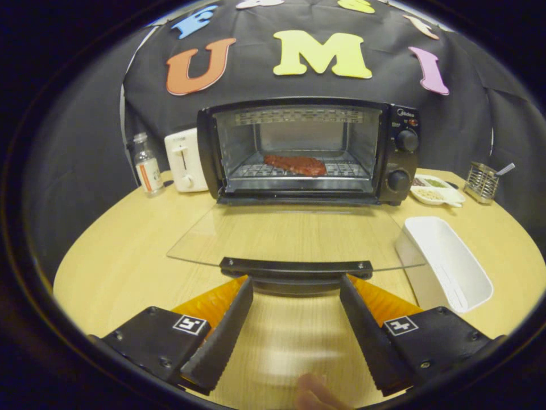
| depth of the spot at pixel 281,248 (mm) | 223 |
| depth of the spot at pixel 240,187 (mm) | 318 |
| depth of the spot at pixel 182,189 (mm) | 417 |
| depth of the spot at pixel 398,285 (mm) | 141 |
| depth of the spot at pixel 196,302 (mm) | 94 |
| depth of the spot at pixel 233,115 (mm) | 294 |
| measured depth of the spot at pixel 245,302 (mm) | 114 |
| est. distance the spot at pixel 240,187 to the spot at pixel 196,302 (mm) | 247 |
